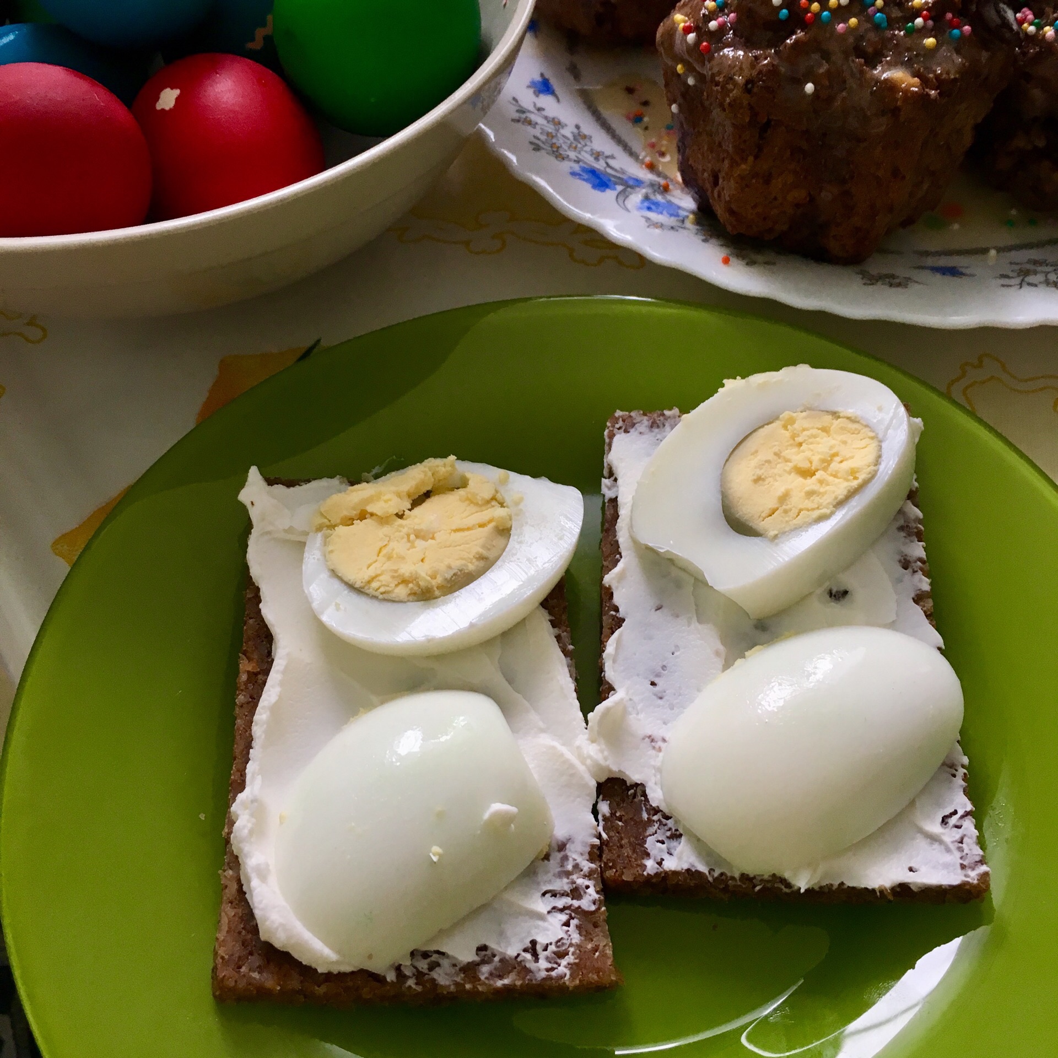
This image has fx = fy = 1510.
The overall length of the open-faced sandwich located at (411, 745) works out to 0.10 m.
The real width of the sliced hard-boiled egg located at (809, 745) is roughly 0.04 m.
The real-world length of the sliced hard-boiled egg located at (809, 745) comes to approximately 0.06 m.
